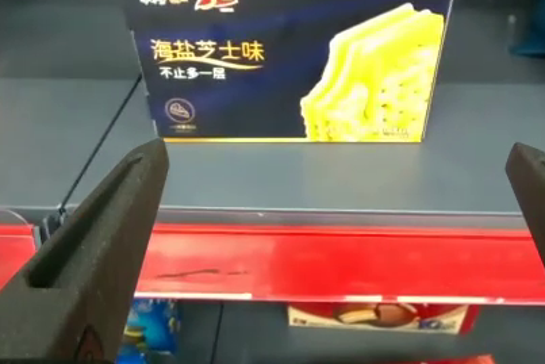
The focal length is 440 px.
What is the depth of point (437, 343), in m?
0.622
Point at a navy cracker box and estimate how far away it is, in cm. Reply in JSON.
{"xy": [288, 31], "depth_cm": 23.0}
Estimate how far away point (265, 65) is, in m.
0.242
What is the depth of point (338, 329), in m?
0.637
